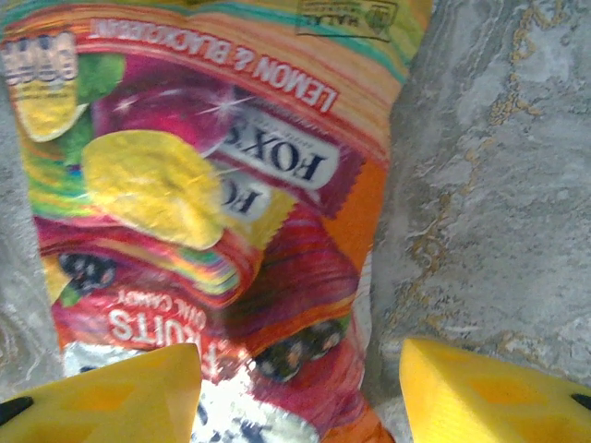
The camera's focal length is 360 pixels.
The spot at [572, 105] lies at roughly 0.092 metres from the camera.
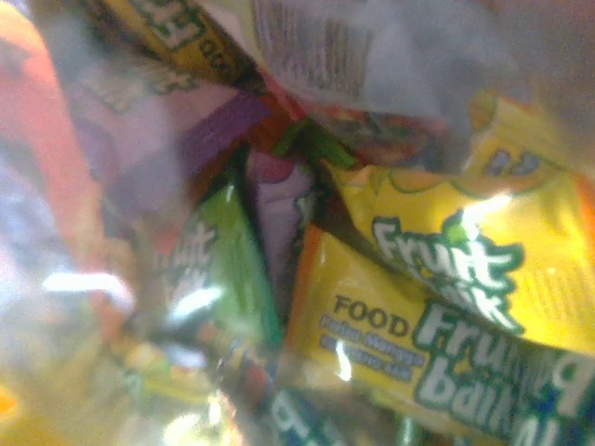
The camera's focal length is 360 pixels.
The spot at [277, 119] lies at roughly 0.104 metres from the camera.
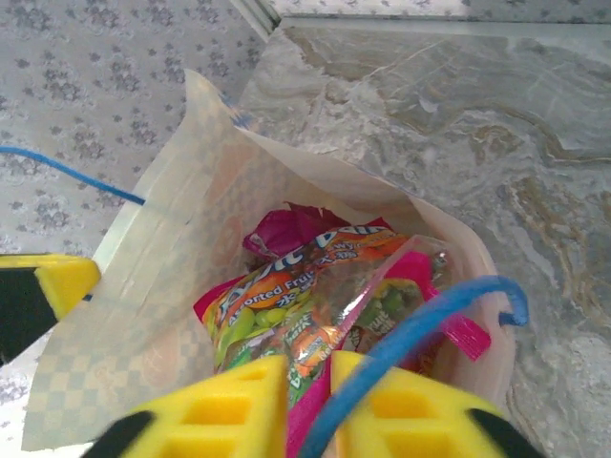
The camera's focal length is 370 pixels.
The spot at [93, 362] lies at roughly 0.260 metres from the camera.
